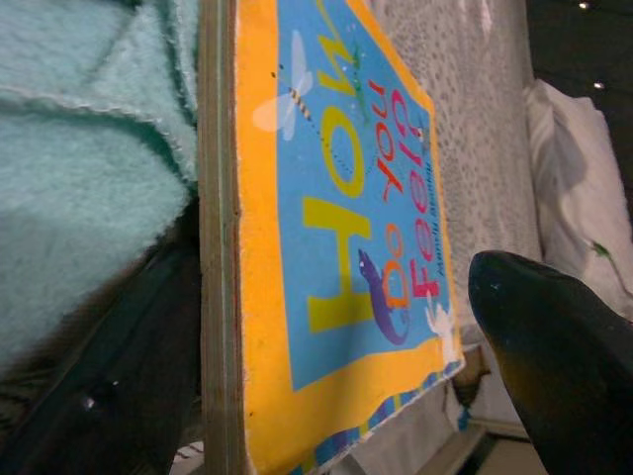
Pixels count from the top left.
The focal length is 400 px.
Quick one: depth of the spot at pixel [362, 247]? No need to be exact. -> The camera is 13 centimetres from the spot at pixel [362, 247].
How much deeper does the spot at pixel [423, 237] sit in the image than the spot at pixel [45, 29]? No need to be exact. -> 13 centimetres behind.
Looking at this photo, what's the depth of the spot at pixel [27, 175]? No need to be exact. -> Roughly 7 centimetres from the viewpoint.
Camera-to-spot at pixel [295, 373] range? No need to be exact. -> The depth is 9 centimetres.
